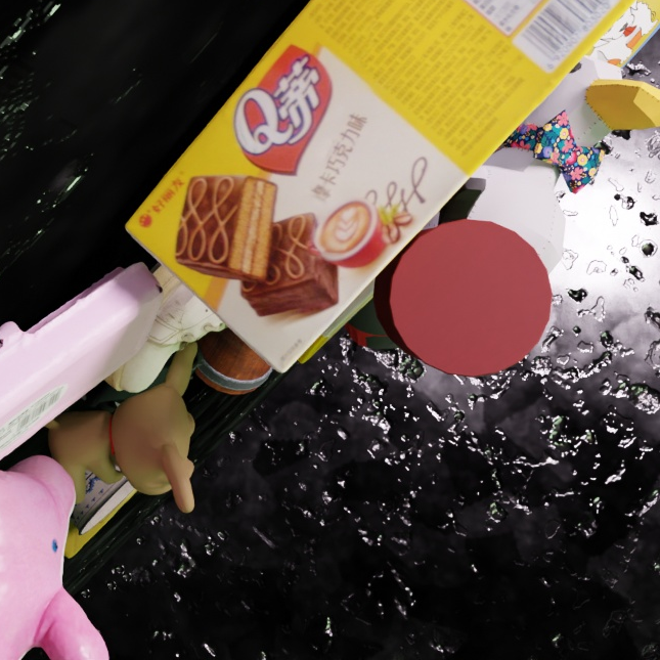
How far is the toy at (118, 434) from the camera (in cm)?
65.7
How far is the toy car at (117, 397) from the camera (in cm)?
73.5
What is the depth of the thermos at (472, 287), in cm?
54.5
